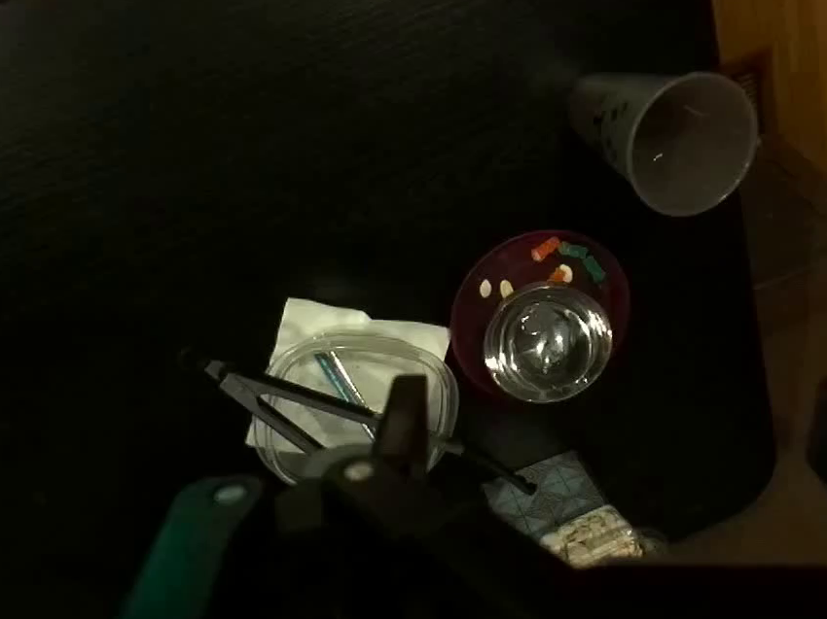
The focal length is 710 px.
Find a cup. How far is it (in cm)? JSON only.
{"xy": [668, 125], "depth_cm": 58.4}
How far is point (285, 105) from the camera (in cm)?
58.0
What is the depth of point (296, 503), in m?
0.12
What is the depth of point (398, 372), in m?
0.68
